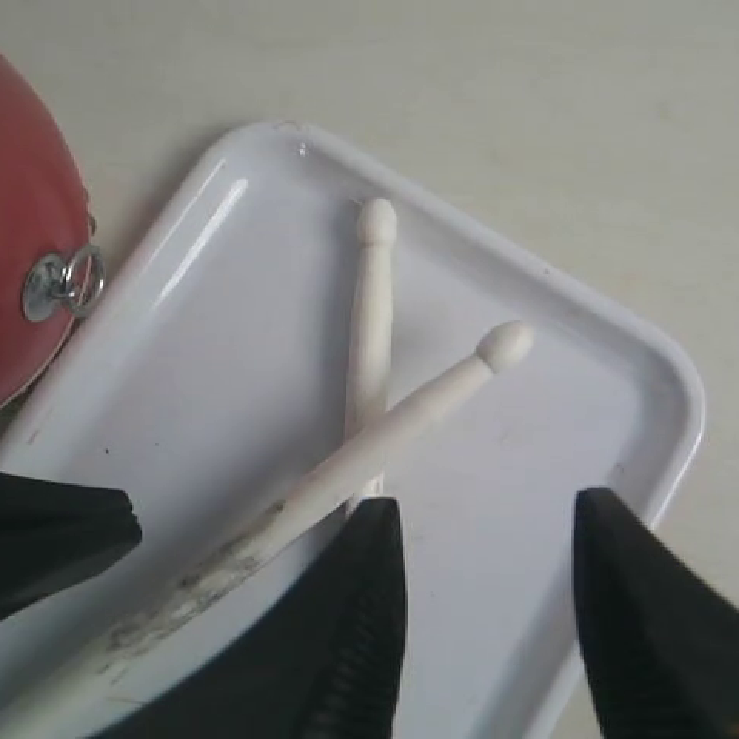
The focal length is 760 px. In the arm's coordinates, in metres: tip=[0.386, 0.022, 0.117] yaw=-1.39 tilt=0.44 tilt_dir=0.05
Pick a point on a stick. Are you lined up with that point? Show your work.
Stick: at (42, 708)
Spot straight below the gripper: (444, 464)
Offset right in the image ≈ -0.125 m
Offset up in the image ≈ -0.078 m
Image right, in the arm's axes = (cos(yaw), sin(yaw)) = (cos(-1.39), sin(-1.39)) = (0.180, -0.984)
Image up, in the arm's axes = (-sin(yaw), cos(yaw)) = (0.984, 0.180)
Move = offset right * image right + offset up * image up = -0.125 * (0.180, -0.984) + (-0.078) * (0.984, 0.180) = (-0.099, 0.109) m
Target = tip + move = (0.386, 0.022) + (-0.099, 0.109) = (0.287, 0.131) m
Length of the move = sqrt((-0.099)^2 + 0.109^2) = 0.147 m
Lined up (within 0.02 m)? 0.147 >= 0.02, so no
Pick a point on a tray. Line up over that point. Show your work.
Tray: at (193, 399)
Spot straight below the gripper: (444, 464)
Offset right in the image ≈ -0.086 m
Offset up in the image ≈ 0.021 m
Image right, in the arm's axes = (cos(yaw), sin(yaw)) = (cos(-1.39), sin(-1.39)) = (0.180, -0.984)
Image up, in the arm's axes = (-sin(yaw), cos(yaw)) = (0.984, 0.180)
Move = offset right * image right + offset up * image up = -0.086 * (0.180, -0.984) + 0.021 * (0.984, 0.180) = (0.005, 0.088) m
Target = tip + move = (0.386, 0.022) + (0.005, 0.088) = (0.391, 0.110) m
Length of the move = sqrt(0.005^2 + 0.088^2) = 0.088 m
Lined up to begin with (within 0.02 m)? 0.088 >= 0.02, so no
